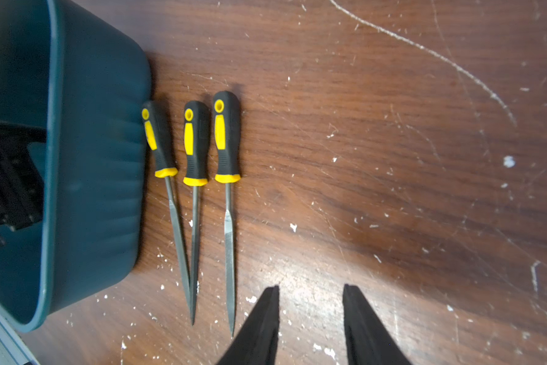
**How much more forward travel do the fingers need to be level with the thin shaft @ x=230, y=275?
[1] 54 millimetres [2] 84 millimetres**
1

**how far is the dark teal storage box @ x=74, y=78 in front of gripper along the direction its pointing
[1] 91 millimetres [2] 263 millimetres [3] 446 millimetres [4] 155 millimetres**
1

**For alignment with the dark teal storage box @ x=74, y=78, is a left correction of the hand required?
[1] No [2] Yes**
2

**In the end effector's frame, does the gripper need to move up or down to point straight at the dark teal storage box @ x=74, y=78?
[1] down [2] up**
2

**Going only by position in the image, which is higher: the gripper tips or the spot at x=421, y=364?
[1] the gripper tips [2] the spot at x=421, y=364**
1

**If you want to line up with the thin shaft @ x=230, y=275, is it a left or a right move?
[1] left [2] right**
1

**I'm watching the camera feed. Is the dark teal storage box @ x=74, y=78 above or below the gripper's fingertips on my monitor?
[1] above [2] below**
1

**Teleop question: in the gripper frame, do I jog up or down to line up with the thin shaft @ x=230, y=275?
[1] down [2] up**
1

